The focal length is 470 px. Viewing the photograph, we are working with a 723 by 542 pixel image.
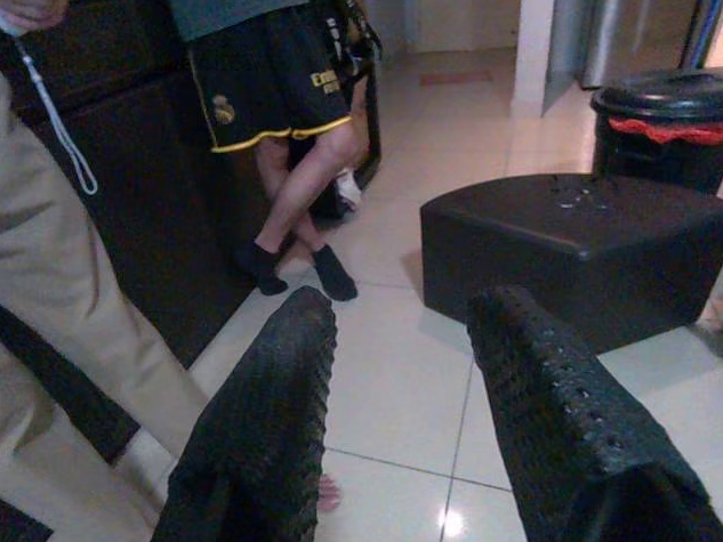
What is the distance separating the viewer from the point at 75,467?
0.625 meters

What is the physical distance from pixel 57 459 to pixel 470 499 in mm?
619

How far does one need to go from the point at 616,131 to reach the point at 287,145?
0.767 metres

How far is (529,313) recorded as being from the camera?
8.0 centimetres

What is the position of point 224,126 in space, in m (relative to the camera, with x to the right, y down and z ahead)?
(-0.298, -0.315, 1.016)

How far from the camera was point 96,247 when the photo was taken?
621mm

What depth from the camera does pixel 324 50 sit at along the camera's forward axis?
3.357 feet

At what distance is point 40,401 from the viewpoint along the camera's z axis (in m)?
0.599

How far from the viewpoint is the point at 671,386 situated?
90.2 centimetres

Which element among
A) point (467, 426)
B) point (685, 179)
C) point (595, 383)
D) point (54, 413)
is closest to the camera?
point (595, 383)

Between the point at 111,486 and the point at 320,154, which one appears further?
the point at 320,154

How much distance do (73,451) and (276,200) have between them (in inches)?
25.71

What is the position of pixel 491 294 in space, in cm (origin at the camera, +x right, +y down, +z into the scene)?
(2.7, 0.5, 9.6)

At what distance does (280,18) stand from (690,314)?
3.500 ft

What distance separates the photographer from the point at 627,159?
3.531 feet

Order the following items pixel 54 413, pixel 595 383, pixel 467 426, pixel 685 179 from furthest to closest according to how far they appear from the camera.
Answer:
1. pixel 685 179
2. pixel 467 426
3. pixel 54 413
4. pixel 595 383

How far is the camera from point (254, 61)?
97.5 centimetres

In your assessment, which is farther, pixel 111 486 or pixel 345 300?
pixel 345 300

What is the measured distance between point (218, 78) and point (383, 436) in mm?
799

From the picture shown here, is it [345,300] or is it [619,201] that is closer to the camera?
[619,201]

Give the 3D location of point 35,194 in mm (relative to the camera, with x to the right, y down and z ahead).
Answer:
(-379, -89, 545)

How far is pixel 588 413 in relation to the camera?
0.060m

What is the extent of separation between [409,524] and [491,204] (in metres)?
0.614
